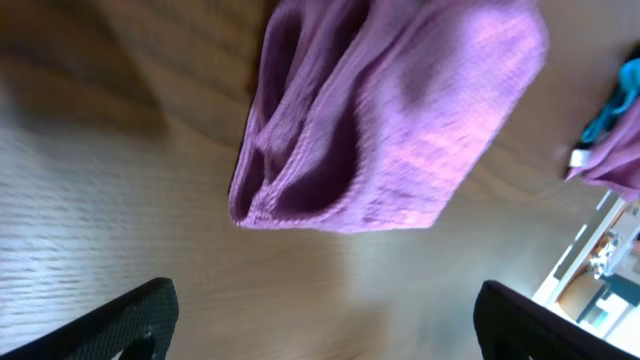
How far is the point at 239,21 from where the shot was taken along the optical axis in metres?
0.115

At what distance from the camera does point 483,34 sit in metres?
0.117

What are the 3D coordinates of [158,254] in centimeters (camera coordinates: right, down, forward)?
(-7.1, 3.2, 14.0)

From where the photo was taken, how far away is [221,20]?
0.365 ft

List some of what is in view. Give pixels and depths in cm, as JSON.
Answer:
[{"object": "purple cloth", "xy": [610, 164], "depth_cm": 44.5}]

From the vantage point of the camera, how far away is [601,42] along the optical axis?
31.9 cm

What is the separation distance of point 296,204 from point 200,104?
52 millimetres

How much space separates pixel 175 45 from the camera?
0.107 metres

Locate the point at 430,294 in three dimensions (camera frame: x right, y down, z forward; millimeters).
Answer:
(125, 131, 373)

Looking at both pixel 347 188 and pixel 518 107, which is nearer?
pixel 347 188

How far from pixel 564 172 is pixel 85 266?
0.556 m

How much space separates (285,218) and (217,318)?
0.295 ft

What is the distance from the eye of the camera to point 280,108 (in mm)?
115

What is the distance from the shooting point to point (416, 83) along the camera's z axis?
0.116 m

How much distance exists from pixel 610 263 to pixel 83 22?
4.821ft

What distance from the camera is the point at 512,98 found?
0.515 ft

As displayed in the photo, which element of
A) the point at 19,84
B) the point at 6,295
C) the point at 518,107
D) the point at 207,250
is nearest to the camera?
the point at 19,84

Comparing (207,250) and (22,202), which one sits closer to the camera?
(22,202)
